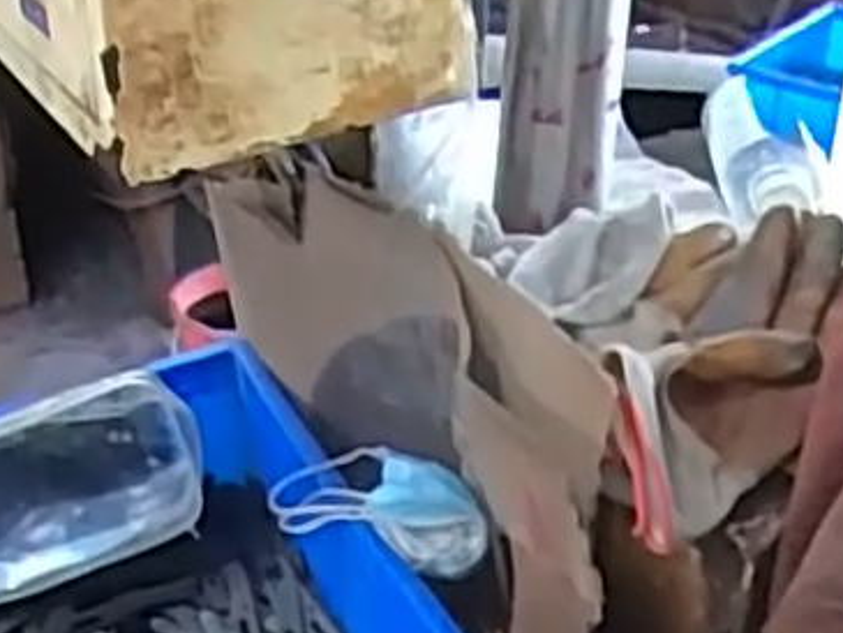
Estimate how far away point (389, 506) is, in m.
0.84
